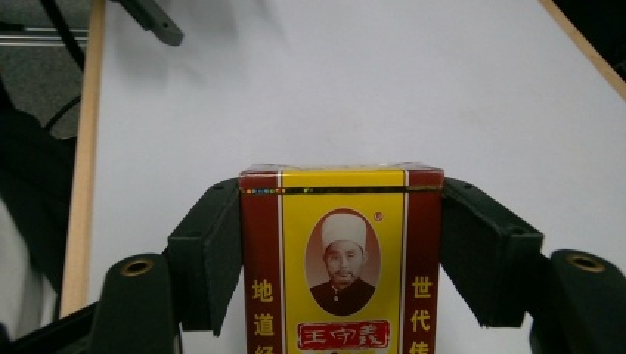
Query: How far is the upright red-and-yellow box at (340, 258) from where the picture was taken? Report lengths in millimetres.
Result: ~89 millimeters.
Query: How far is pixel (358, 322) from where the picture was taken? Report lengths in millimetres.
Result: ~92 millimeters.
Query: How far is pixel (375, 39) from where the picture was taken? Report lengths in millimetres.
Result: ~312 millimeters.
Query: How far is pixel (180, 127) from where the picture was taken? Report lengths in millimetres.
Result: ~221 millimeters.
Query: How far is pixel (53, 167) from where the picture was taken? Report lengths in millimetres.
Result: ~252 millimeters.
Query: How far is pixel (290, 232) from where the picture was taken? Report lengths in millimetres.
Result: ~88 millimeters.
